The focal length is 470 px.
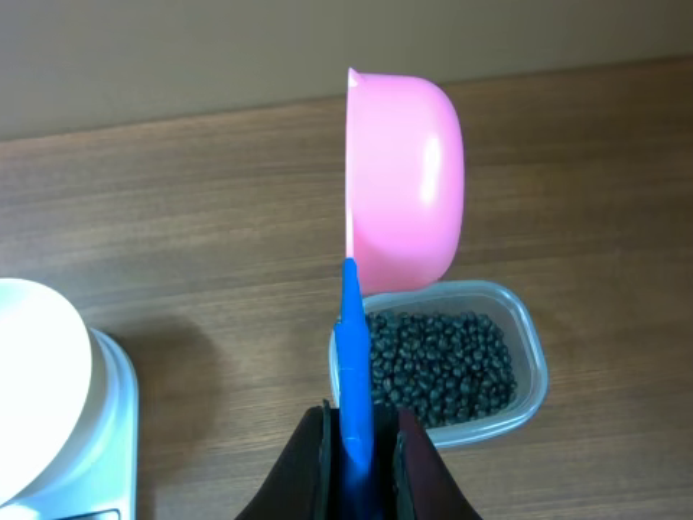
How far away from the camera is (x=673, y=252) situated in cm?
46.6

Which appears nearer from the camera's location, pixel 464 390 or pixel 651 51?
pixel 464 390

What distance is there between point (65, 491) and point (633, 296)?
0.523 meters

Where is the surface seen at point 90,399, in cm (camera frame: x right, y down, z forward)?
(-17.7, 9.6, 32.8)

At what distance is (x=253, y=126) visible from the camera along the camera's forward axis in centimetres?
55.5

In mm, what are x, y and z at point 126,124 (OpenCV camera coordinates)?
(-260, -160, 561)

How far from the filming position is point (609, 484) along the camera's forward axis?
1.230ft

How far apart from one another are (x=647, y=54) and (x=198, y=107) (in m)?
0.567

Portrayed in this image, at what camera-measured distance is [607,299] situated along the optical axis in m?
0.445

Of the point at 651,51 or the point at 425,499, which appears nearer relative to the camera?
the point at 425,499

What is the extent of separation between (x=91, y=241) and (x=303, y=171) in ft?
0.765

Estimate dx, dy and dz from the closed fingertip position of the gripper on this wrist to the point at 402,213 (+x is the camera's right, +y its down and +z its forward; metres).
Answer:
(0.012, -0.047, 0.031)

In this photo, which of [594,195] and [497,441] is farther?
[594,195]

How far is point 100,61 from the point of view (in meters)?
0.485

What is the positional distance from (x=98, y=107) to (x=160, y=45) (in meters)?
0.118

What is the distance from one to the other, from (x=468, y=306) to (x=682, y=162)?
1.116 ft

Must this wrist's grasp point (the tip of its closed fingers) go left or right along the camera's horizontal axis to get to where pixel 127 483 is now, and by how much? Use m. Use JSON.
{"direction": "left", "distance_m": 0.174}

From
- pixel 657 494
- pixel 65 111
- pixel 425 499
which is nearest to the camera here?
pixel 425 499

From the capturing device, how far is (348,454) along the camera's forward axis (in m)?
0.075

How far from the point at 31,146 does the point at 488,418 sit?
0.571m

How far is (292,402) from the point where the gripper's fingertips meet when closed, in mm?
335

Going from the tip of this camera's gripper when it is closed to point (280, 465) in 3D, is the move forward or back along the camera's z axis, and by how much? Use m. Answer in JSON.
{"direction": "back", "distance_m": 0.026}

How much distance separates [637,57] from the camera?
22.91 inches

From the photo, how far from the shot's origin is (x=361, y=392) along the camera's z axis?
3.15 inches

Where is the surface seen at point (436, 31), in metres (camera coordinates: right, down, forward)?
(0.100, -0.252, 0.509)

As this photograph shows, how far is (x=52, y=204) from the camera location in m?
0.515

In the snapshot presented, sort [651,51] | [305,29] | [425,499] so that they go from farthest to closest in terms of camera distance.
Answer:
[651,51] > [305,29] > [425,499]
